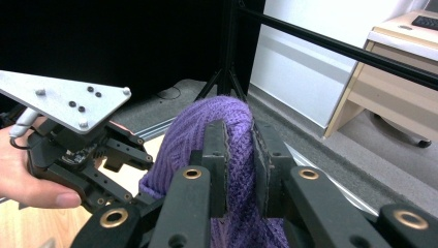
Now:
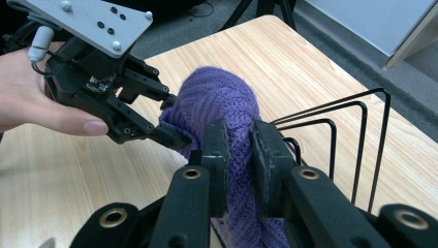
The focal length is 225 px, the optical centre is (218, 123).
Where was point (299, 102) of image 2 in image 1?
hidden
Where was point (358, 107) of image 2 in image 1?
hidden
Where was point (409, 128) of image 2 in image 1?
hidden
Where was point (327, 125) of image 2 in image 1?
hidden
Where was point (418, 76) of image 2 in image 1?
[350, 143]
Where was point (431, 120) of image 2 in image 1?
[365, 179]
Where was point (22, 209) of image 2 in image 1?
out of view
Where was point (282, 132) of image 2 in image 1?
hidden
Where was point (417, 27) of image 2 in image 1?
[337, 107]
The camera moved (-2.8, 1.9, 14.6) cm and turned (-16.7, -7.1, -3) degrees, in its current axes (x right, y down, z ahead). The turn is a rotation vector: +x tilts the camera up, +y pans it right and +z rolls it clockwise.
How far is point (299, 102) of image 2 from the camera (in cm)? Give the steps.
Match in image 1: hidden, so can't triangulate
Depth by eye ≈ 38.6 cm
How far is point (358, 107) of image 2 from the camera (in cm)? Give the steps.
Match in image 1: hidden, so can't triangulate
Depth by eye ≈ 37.9 cm
